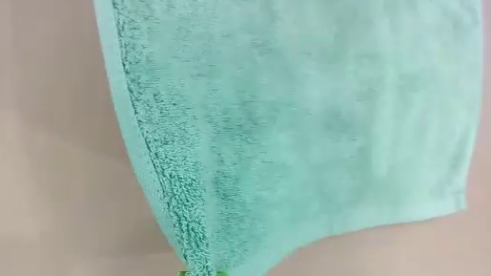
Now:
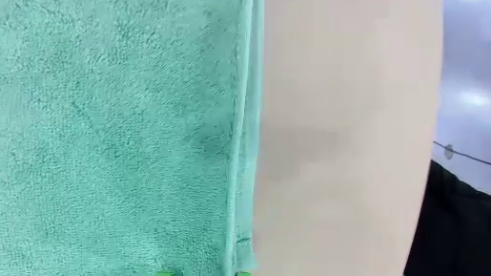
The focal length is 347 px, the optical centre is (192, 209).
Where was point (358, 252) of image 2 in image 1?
out of view
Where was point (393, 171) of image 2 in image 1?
out of view
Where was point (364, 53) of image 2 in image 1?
out of view
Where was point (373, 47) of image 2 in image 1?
out of view
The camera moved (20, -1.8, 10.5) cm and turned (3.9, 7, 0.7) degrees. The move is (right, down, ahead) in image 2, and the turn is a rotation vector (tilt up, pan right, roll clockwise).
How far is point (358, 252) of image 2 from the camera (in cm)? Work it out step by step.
Same point in image 1: out of view, so can't triangulate
Depth ≈ 22.2 cm
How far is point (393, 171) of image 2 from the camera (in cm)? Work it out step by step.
Same point in image 1: out of view, so can't triangulate
Depth ≈ 20.6 cm
